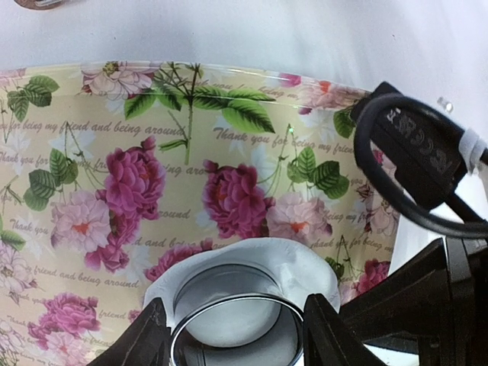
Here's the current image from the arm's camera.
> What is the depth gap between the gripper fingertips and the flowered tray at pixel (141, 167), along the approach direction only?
Roughly 0.039 metres.
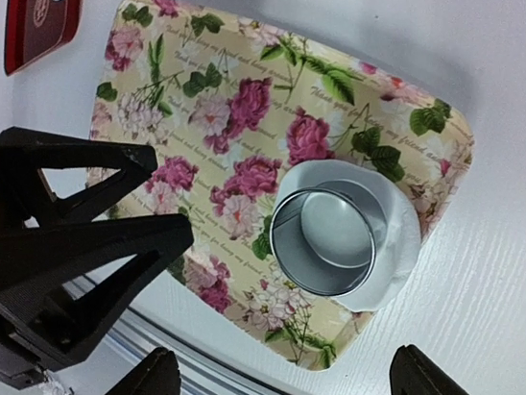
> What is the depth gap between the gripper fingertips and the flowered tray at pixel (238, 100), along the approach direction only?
Roughly 0.167 metres.
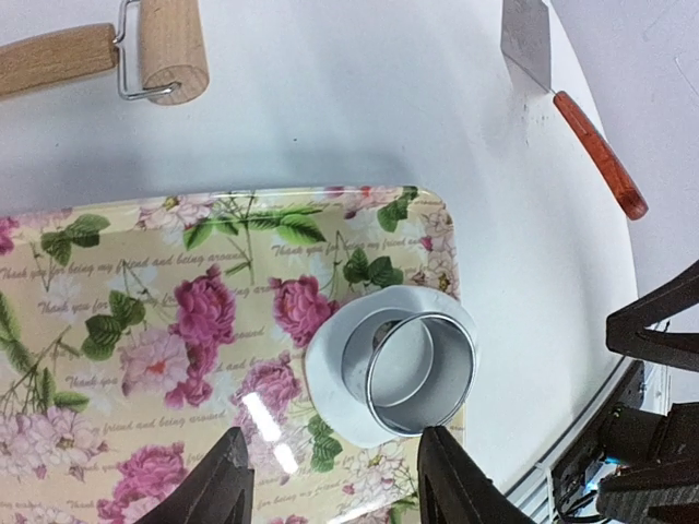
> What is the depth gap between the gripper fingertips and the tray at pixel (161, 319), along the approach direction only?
Roughly 0.064 metres.
